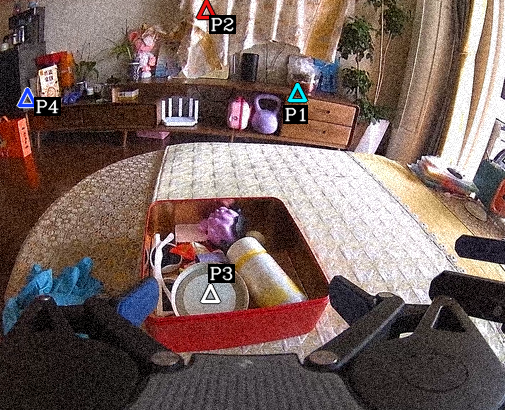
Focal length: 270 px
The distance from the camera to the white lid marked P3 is 26 cm.
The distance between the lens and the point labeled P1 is 167 cm.
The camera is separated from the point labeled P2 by 146 cm.
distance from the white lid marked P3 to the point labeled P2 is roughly 187 cm
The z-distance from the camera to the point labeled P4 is 145 cm.
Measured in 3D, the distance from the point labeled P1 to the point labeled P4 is 207 cm.
